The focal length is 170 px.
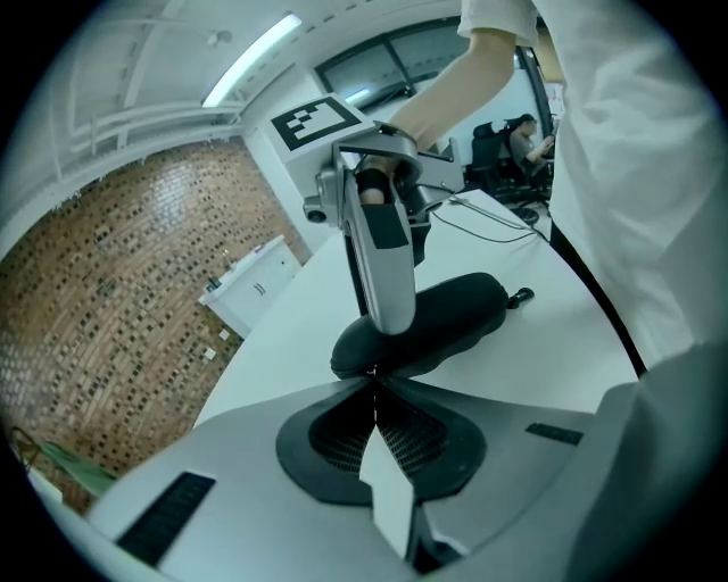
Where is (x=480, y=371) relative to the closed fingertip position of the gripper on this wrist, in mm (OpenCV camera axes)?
(94, 22, 29)

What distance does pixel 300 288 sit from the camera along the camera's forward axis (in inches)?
16.99

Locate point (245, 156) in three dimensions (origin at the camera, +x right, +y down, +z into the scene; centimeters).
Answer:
(-184.4, -196.3, 178.0)

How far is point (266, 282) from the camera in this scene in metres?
1.571

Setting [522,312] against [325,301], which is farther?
[325,301]

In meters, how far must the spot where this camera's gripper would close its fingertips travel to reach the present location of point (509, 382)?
0.117

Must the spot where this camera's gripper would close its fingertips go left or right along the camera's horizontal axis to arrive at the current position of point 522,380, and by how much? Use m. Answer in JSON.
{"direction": "right", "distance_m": 0.125}

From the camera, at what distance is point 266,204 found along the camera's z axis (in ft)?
7.026

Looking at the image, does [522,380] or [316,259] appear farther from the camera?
[316,259]

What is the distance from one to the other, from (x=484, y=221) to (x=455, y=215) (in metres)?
0.087

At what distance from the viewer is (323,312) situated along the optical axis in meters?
0.309

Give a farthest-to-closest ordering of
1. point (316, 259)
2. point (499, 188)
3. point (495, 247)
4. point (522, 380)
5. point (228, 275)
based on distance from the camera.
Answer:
point (499, 188) → point (228, 275) → point (316, 259) → point (495, 247) → point (522, 380)

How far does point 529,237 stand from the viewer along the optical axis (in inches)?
9.15

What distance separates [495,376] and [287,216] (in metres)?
3.064

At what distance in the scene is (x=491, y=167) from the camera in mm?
1590

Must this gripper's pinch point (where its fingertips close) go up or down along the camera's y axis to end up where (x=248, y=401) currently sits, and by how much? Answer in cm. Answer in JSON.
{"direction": "down", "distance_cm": 11.9}

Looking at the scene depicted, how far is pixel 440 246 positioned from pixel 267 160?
292.4cm

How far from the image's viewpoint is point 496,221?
1.005 feet

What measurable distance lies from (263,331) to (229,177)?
2.545m

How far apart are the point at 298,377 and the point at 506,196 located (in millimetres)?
2853

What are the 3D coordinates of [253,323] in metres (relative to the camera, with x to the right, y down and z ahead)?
(-1.082, 0.293, 1.374)

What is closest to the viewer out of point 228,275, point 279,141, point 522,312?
point 279,141

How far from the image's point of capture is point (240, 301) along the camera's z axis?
1.294 m

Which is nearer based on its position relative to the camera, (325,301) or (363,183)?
(363,183)

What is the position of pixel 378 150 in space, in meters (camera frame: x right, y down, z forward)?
(0.004, -0.086, 0.088)

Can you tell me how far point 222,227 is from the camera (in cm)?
154.6

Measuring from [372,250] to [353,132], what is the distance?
7.7 cm
